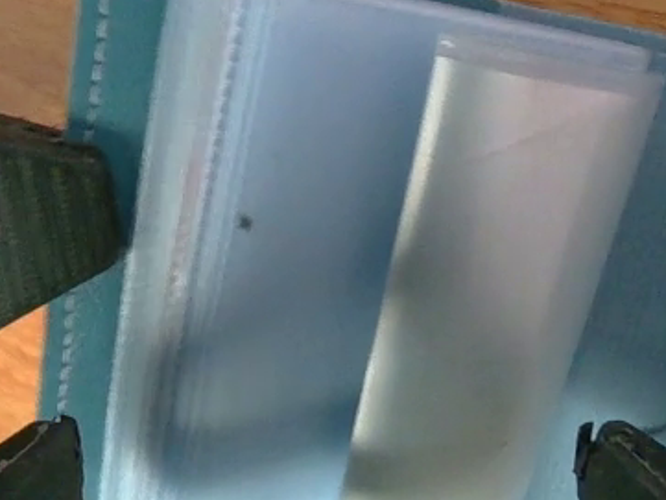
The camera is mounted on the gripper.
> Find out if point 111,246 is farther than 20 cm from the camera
No.
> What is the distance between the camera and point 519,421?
9.9 cm.
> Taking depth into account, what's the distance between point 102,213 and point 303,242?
2.7 cm.
